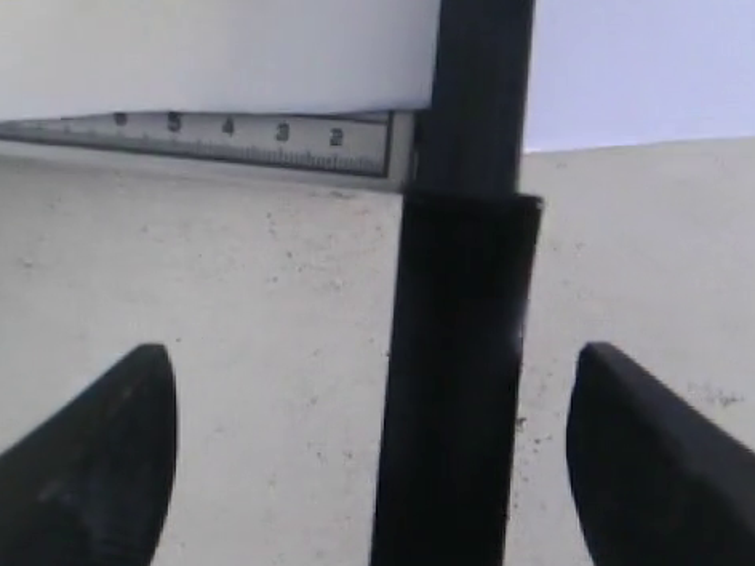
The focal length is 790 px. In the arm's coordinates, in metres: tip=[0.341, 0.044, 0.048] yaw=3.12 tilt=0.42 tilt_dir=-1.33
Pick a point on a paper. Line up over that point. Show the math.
Paper: at (631, 66)
Spot straight below the gripper: (374, 398)
Gap right in the picture ≈ 0.050 m
Gap up in the picture ≈ 0.063 m
Picture right, in the arm's axes = (cos(yaw), sin(yaw)) = (cos(3.12), sin(3.12)) = (-1.000, 0.022)
Picture up, in the arm's axes = (-sin(yaw), cos(yaw)) = (-0.022, -1.000)
Move = gap right × picture right + gap up × picture up = 0.050 × (-1.000, 0.022) + 0.063 × (-0.022, -1.000) = (-0.051, -0.062) m
Target = tip + move = (0.341, 0.044) + (-0.051, -0.062) = (0.290, -0.018) m
Length of the move = √((-0.051)² + (-0.062)²) = 0.080 m
Lined up already (within 0.02 m)? 0.080 ≥ 0.02, so no
